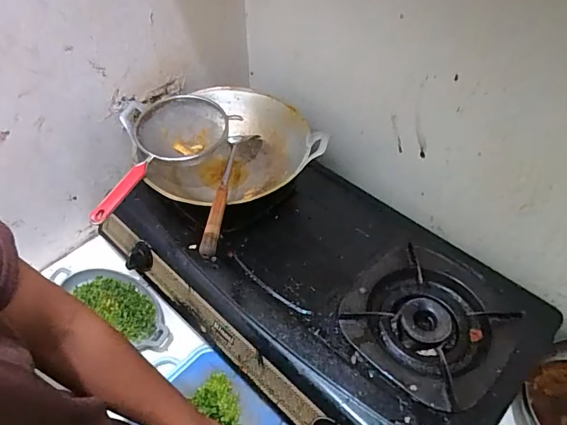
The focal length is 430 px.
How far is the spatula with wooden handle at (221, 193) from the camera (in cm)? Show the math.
Opposite edges: (252, 135), (200, 255)
Real span: about 20.3 cm
Apparent span = sqrt((252 - 200)^2 + (255 - 135)^2) = 131 px
Depth = focal length * real span / apparent span = 430 * 20.3 / 131 = 66.6 cm
